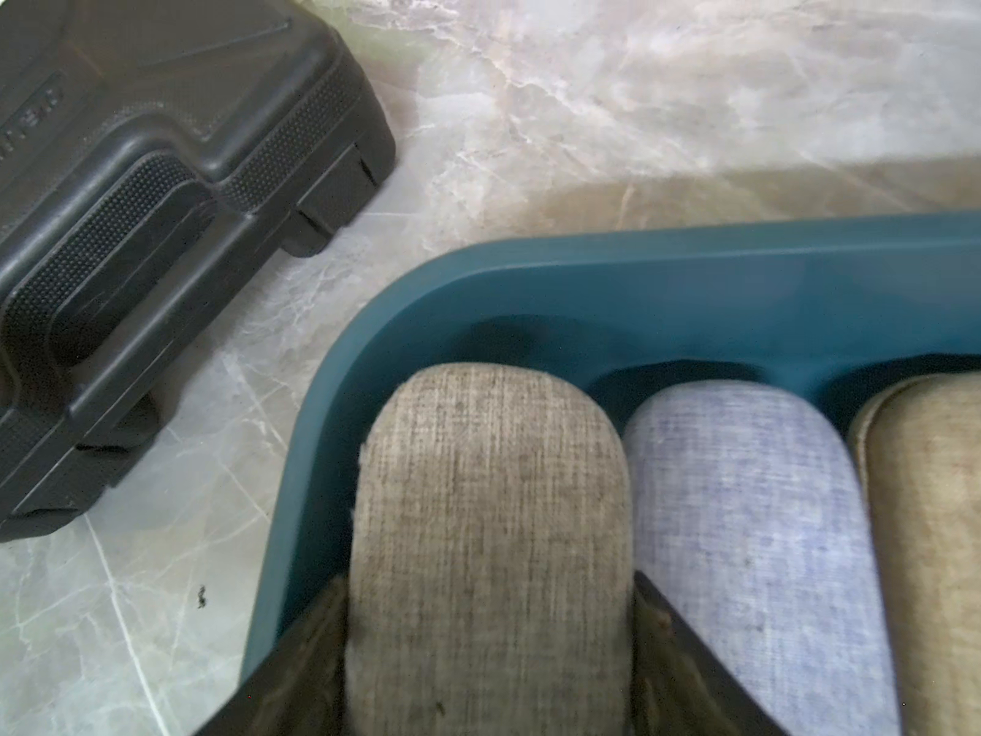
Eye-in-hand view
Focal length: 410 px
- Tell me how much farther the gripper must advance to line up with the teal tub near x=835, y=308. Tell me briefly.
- Around 1.2 in to go.
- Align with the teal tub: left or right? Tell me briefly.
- I'd say right.
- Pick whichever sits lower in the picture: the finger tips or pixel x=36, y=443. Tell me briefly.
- The finger tips are lower in the picture.
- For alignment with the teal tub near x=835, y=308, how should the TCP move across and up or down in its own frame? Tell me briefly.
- Move the gripper 3.2 in right and 2.2 in up.
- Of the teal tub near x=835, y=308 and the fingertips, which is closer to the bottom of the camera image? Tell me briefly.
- The fingertips are nearer the bottom of the camera image than the teal tub near x=835, y=308.
